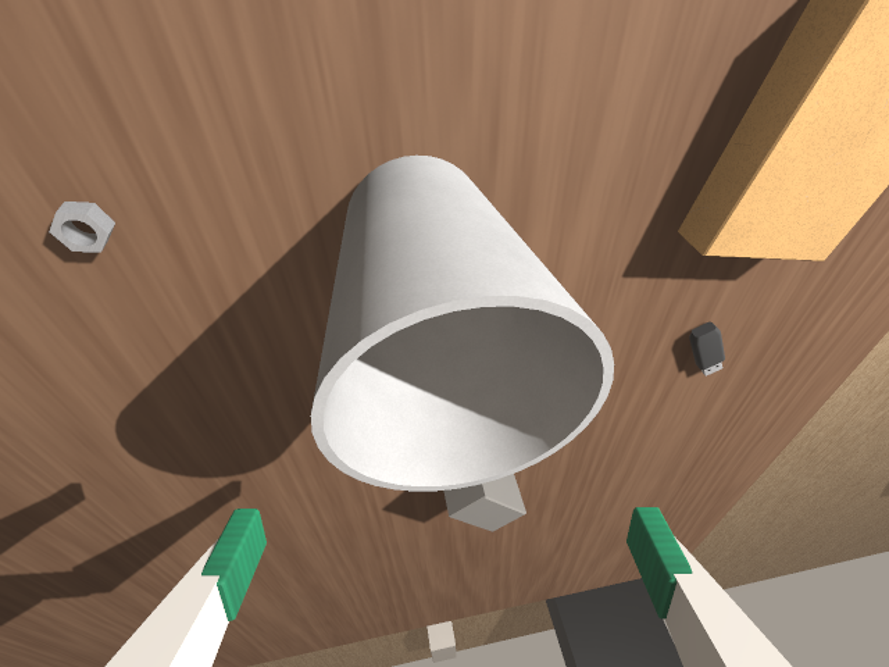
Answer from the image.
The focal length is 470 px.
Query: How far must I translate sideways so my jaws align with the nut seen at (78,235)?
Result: Maybe 13.7 centimeters to the left.
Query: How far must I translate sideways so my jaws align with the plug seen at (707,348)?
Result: Maybe 16.3 centimeters to the right.
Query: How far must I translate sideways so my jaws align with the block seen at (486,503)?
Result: Maybe 2.8 centimeters to the right.
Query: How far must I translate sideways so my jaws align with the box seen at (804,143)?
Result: Maybe 14.1 centimeters to the right.
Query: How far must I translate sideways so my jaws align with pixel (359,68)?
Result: Maybe 2.9 centimeters to the left.
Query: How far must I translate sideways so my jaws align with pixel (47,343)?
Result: Maybe 17.8 centimeters to the left.
